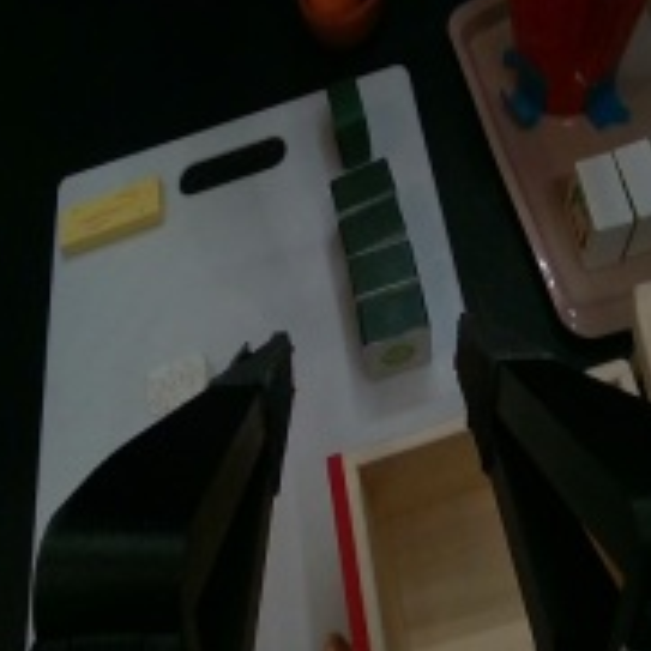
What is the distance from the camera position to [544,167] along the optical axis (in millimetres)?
367

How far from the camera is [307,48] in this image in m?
0.458

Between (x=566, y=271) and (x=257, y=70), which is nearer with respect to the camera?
(x=566, y=271)

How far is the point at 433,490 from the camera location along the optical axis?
282mm

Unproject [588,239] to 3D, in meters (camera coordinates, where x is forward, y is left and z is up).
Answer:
(0.323, -0.154, 0.038)

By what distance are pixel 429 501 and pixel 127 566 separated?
0.791 feet

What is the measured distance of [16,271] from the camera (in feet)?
1.439

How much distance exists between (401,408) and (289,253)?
0.377 ft

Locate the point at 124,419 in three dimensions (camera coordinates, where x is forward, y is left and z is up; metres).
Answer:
(0.372, 0.130, -0.045)

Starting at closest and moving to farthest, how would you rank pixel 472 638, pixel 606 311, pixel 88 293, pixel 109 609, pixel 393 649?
pixel 109 609
pixel 393 649
pixel 472 638
pixel 606 311
pixel 88 293

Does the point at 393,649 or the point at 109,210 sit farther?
the point at 109,210

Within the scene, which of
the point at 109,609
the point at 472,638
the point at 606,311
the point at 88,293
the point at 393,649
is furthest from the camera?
the point at 88,293

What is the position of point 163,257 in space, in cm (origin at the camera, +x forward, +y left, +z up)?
(41.2, 11.7, 3.7)

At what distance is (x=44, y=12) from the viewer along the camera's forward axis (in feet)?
1.836

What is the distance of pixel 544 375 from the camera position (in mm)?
106

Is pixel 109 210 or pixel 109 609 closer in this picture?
pixel 109 609

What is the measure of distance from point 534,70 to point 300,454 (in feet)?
0.782

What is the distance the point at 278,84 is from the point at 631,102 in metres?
0.261

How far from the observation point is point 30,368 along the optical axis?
0.403m

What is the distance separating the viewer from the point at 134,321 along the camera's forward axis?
0.397 meters

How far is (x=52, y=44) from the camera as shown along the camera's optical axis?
53.7 centimetres

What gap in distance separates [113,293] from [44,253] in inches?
2.91

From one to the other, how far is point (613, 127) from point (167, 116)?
1.115ft
